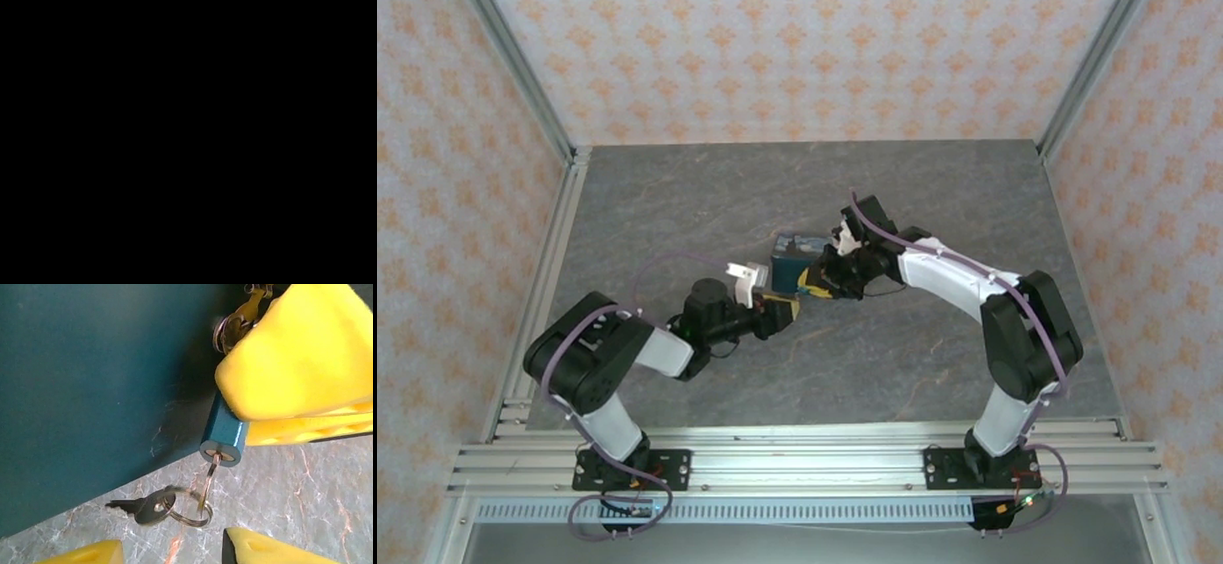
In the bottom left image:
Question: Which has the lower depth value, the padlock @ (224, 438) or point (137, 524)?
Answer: The padlock @ (224, 438), I think.

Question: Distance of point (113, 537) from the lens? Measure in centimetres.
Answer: That's 16.5 centimetres.

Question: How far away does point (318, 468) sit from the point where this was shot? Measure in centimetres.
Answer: It's about 37.2 centimetres away.

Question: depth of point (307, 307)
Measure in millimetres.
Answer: About 74 millimetres.

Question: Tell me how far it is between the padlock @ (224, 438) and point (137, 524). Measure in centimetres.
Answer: Estimated: 11.4 centimetres.

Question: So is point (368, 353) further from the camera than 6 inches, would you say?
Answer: No.

